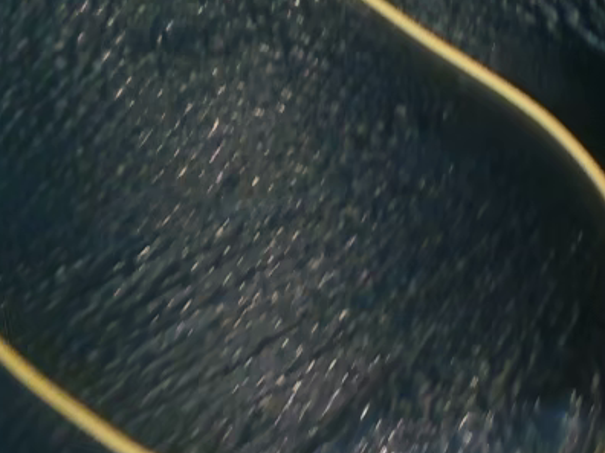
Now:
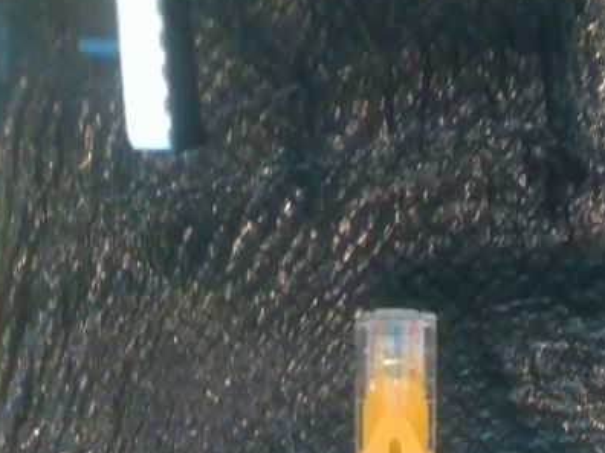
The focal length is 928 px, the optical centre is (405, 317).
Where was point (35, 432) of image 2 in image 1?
out of view
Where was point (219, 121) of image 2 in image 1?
out of view
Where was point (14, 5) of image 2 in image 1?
out of view
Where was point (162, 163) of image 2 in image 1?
out of view
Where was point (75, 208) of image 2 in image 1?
out of view
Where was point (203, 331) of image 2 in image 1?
out of view
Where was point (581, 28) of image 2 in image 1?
out of view
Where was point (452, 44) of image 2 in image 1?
out of view
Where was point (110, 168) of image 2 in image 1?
out of view
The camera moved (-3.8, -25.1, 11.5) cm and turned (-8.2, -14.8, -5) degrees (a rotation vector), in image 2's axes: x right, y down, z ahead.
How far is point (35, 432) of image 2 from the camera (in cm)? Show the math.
In image 1: out of view, so can't triangulate
Estimated depth ≈ 42.0 cm
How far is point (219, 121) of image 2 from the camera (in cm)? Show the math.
In image 1: out of view, so can't triangulate
Estimated depth ≈ 42.2 cm
